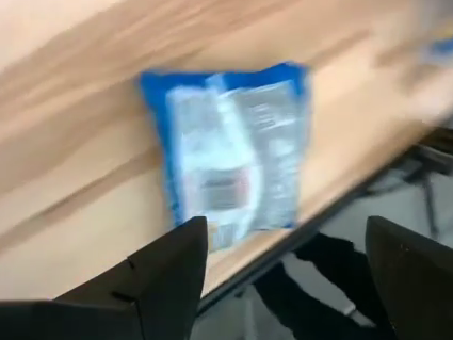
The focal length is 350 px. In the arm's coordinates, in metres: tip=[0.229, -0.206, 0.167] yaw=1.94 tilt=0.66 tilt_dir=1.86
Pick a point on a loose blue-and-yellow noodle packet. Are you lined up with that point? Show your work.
Loose blue-and-yellow noodle packet: at (229, 152)
Spot straight below the gripper: (115, 125)
Error right in the picture: about 0.064 m
Error up in the picture: about -0.023 m
Picture right, in the arm's axes = (cos(yaw), sin(yaw)) = (cos(1.94), sin(1.94)) = (-0.361, 0.933)
Picture up, in the arm's axes = (-sin(yaw), cos(yaw)) = (-0.933, -0.361)
Move = error right * picture right + error up * picture up = 0.064 * (-0.361, 0.933) + (-0.023) * (-0.933, -0.361) = (-0.002, 0.068) m
Target = tip + move = (0.229, -0.206) + (-0.002, 0.068) = (0.227, -0.138) m
Length of the move = sqrt((-0.002)^2 + 0.068^2) = 0.068 m
Lined up (within 0.02 m)? 0.068 >= 0.02, so no
